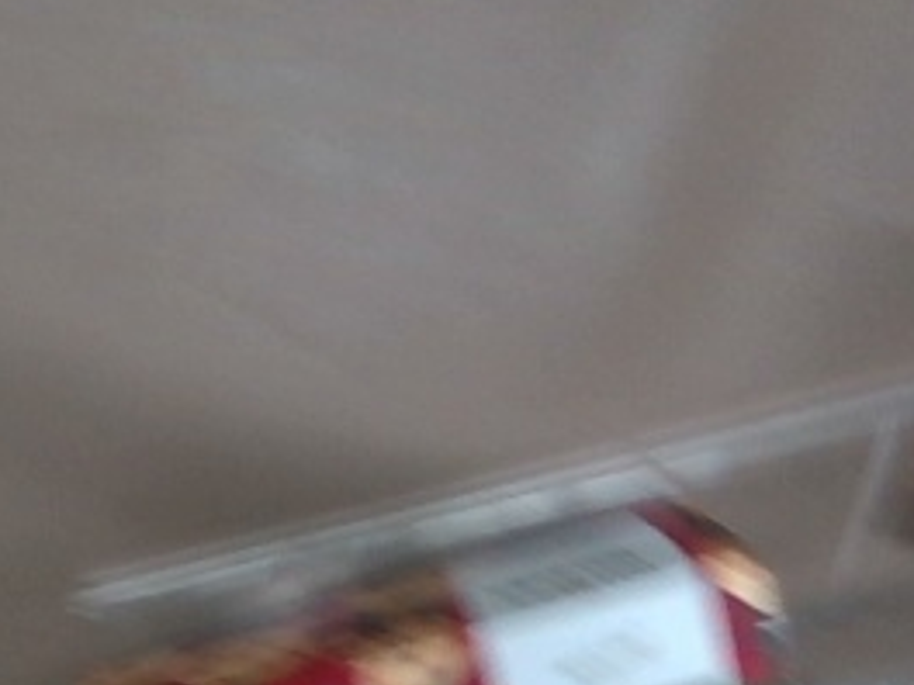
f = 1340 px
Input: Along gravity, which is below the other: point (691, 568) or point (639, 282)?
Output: point (639, 282)
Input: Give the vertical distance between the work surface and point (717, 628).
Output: 11.2 cm
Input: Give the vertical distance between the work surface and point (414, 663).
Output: 11.1 cm
